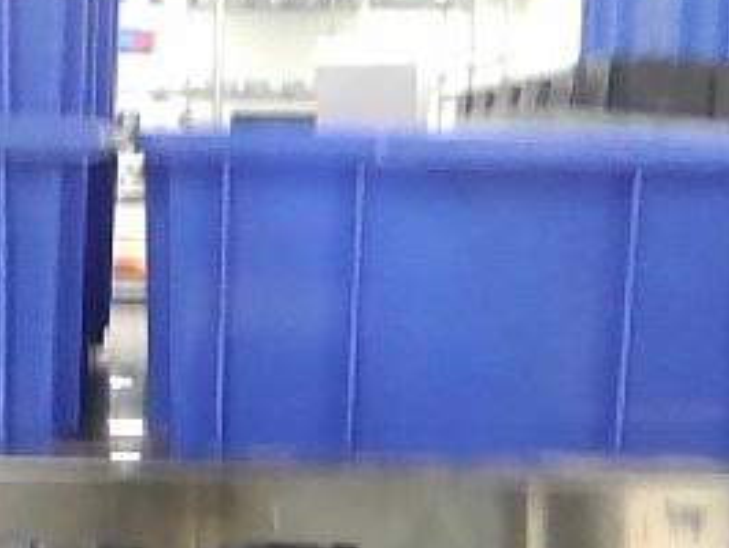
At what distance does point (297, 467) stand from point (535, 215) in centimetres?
16.8

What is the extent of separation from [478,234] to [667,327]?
106mm

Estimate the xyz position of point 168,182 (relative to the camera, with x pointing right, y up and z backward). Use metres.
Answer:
(-0.092, 0.044, -0.638)

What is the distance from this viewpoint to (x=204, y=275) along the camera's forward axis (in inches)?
25.74

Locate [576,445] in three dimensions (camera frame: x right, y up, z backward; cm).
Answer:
(10.2, -8.4, -68.8)

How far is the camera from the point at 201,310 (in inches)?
25.81

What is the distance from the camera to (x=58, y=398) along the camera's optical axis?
0.652 metres

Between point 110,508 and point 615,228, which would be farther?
point 615,228

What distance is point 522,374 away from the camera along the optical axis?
0.683 metres

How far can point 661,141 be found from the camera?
2.195 feet

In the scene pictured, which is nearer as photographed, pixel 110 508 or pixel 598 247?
pixel 110 508

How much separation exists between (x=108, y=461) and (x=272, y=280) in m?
0.122

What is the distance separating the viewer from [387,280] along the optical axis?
0.667 metres

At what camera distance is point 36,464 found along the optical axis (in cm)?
59.7

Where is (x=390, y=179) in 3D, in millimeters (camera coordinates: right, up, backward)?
(12, 45, -652)

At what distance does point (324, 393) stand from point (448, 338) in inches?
2.57

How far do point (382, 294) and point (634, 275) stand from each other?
12.1 centimetres

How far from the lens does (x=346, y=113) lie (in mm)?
817

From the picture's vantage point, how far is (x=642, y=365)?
69.4 cm

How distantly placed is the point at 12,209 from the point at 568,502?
0.287 meters
